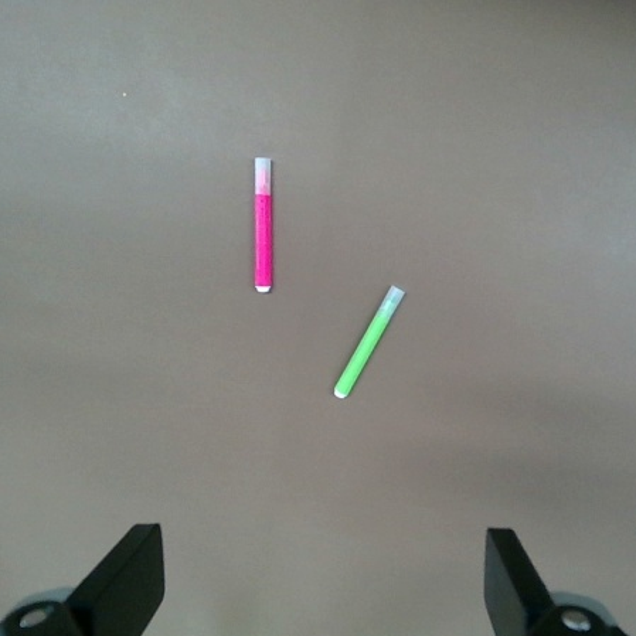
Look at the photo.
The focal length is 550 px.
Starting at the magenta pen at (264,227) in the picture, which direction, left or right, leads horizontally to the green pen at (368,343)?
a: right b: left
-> a
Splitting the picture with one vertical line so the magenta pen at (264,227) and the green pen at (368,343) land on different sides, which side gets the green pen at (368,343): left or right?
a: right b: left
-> a
